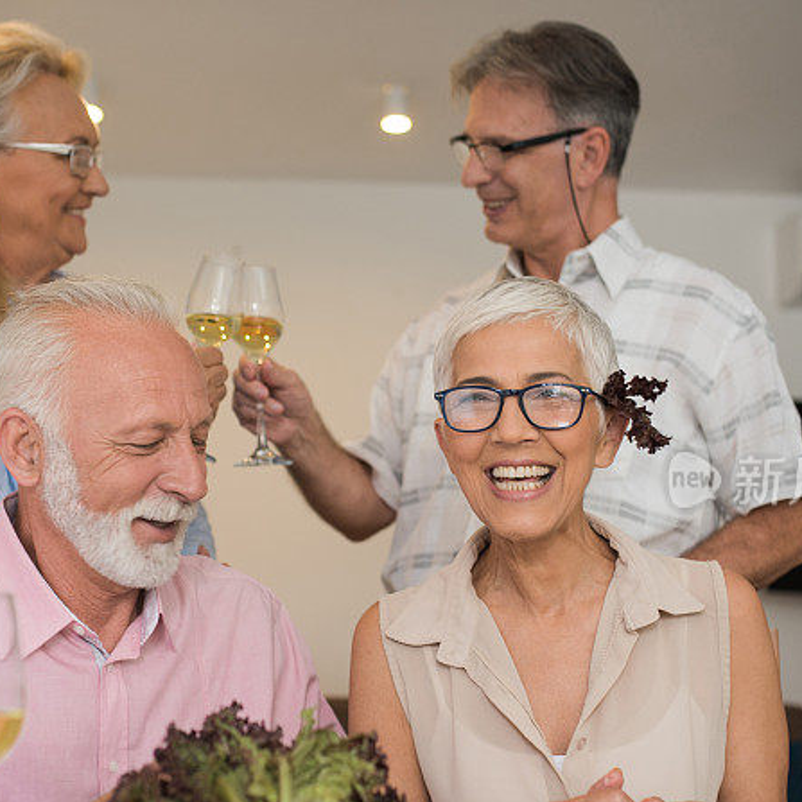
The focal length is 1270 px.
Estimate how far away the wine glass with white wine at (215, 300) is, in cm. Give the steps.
Edges: (221, 252), (206, 347)
Actual size ≈ 17.2 cm
Size in the image = sqrt((221 - 206)^2 + (347 - 252)^2) = 96 px
Distance = focal length * actual size / size in the image = 1270 * 17.2 / 96 = 227.5 cm
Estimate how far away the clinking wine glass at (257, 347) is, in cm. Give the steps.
Edges: (256, 264), (265, 466)
Actual size ≈ 37.1 cm
Size in the image = sqrt((265 - 256)^2 + (466 - 264)^2) = 202 px
Distance = focal length * actual size / size in the image = 1270 * 37.1 / 202 = 233.3 cm
